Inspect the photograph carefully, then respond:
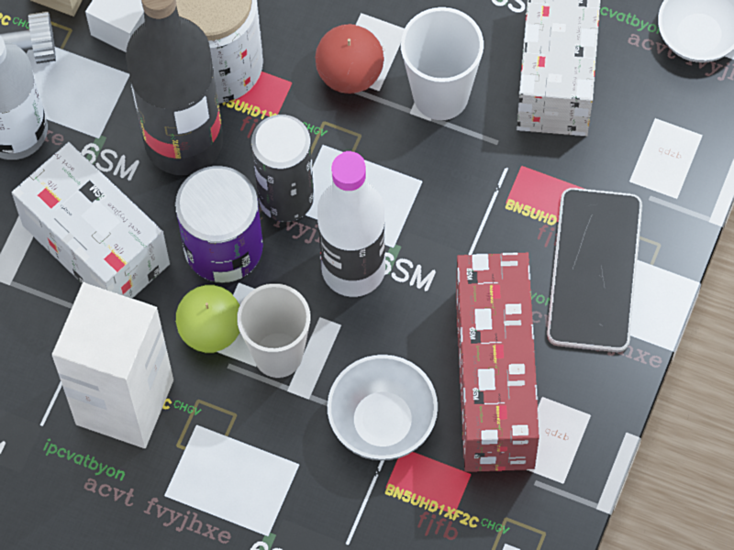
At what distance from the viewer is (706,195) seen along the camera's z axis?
2.68 m

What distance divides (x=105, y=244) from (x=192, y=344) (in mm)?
121

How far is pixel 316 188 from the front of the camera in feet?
8.81

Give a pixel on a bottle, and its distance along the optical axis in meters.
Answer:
[351, 229], 2.506 meters

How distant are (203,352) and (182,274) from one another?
0.265ft

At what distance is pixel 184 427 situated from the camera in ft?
8.53

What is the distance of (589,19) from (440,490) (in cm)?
46.6

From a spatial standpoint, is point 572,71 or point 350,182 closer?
point 350,182

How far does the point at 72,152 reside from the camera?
2.61 metres

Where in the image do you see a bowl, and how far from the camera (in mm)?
[698, 27], 2738 mm

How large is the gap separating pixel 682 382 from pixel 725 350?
69 millimetres

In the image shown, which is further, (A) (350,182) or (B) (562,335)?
(B) (562,335)

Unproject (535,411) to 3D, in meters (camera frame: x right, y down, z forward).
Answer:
(0.149, 0.121, 2.503)

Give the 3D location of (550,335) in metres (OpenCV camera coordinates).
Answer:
(0.170, 0.056, 2.619)

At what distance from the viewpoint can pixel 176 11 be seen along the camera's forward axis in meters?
2.45

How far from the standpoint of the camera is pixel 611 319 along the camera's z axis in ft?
8.61

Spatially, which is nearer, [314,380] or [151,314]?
[151,314]

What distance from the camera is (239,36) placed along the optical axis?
2606 mm

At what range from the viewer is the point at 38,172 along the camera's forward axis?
8.551ft
